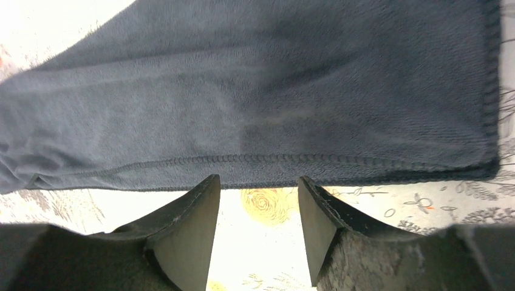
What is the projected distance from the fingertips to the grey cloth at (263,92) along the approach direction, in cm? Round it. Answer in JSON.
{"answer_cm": 5}
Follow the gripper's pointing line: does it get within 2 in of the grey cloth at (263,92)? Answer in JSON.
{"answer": true}
